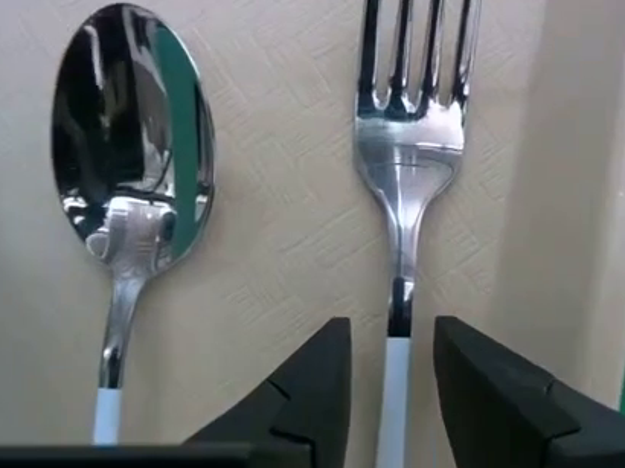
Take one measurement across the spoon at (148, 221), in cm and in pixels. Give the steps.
Actual size ≈ 2.9 cm
Edges: (69, 221), (205, 221)
Size in pixels = 205 − 69 = 136 px
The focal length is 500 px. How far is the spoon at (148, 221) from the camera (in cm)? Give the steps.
Depth = focal length × actual size ÷ size in pixels = 500 × 2.9 ÷ 136 = 10.7 cm
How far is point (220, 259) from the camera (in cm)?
11.8
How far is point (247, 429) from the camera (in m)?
0.061
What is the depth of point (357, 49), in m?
0.116
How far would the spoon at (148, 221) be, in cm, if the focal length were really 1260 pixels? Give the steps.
Depth = focal length × actual size ÷ size in pixels = 1260 × 2.9 ÷ 136 = 26.9 cm
